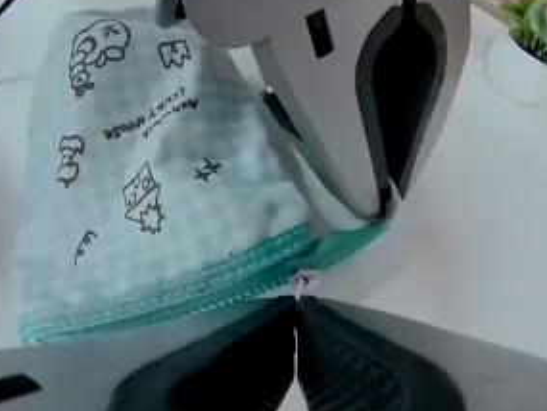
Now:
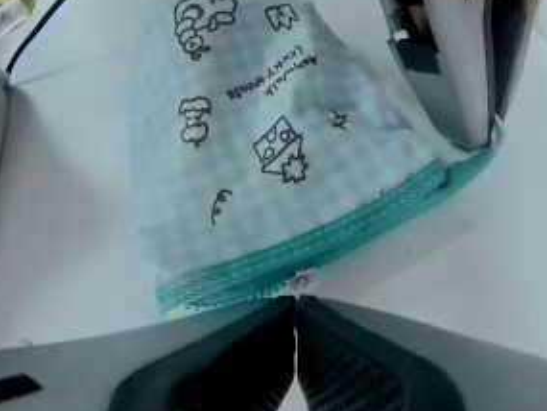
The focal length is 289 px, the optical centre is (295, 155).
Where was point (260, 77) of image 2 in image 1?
[141, 118]
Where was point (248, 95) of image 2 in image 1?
[127, 135]
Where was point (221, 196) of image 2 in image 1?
[87, 238]
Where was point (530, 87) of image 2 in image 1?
[458, 137]
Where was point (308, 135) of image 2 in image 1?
[165, 185]
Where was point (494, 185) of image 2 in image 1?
[384, 251]
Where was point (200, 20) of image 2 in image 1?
[91, 54]
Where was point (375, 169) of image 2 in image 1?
[228, 228]
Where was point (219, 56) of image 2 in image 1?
[101, 94]
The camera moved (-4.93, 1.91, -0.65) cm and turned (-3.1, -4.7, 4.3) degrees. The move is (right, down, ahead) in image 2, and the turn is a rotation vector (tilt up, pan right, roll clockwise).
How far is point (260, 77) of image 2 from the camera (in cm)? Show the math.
Same point in image 1: (141, 118)
Lens distortion: too large to triangulate
Depth by eye ≈ 14.6 cm
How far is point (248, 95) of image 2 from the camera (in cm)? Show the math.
Same point in image 1: (127, 135)
Lens distortion: too large to triangulate
Depth by eye ≈ 14.4 cm
